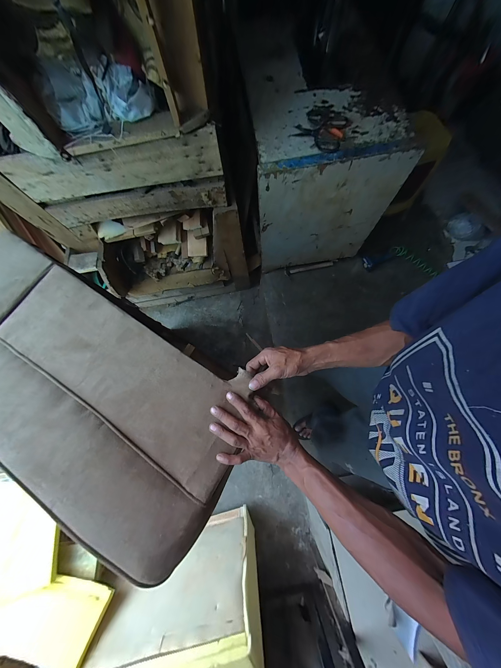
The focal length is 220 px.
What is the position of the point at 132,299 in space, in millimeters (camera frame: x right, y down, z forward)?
(-753, -218, 1429)

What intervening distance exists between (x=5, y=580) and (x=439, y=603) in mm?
1454

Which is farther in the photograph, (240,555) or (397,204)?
(397,204)

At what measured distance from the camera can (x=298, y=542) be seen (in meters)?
1.15

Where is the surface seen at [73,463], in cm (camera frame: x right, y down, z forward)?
(-31.7, 23.3, 40.2)

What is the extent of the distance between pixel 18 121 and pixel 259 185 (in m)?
0.68

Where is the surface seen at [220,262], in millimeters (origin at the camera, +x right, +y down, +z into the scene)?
(-164, -390, 1230)

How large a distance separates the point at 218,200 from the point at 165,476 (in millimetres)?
924

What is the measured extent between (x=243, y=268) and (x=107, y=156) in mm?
763

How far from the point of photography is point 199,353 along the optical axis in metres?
1.45

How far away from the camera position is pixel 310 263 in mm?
1402

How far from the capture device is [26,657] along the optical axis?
2.489 ft

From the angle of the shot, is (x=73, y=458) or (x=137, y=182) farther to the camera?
(x=137, y=182)

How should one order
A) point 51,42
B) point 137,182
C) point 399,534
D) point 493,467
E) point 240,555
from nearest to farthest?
point 493,467 < point 399,534 < point 51,42 < point 137,182 < point 240,555

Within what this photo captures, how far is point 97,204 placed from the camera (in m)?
0.84

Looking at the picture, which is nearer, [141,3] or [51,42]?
[141,3]

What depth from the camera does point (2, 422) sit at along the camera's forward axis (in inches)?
16.95

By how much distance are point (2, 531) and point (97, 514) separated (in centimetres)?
112.9

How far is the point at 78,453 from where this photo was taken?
408mm

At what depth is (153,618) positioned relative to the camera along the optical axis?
80.8cm

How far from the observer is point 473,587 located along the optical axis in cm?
21.6

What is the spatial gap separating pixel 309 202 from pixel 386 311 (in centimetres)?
78.5

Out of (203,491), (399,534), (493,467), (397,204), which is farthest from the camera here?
(397,204)
